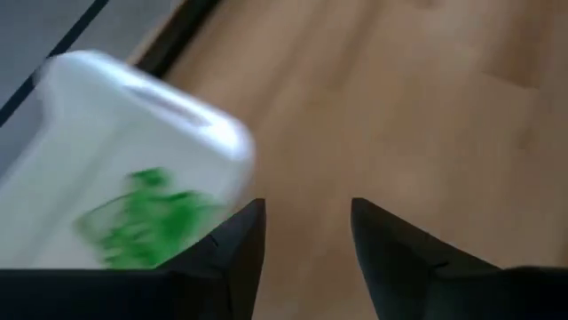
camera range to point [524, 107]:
8.5 in
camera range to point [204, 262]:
2.3 in
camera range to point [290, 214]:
8.1 in
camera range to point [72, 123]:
7.4 in
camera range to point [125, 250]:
8.1 in
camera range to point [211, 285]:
1.9 in
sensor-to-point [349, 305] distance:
7.3 in
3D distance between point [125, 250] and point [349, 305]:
6.3 in
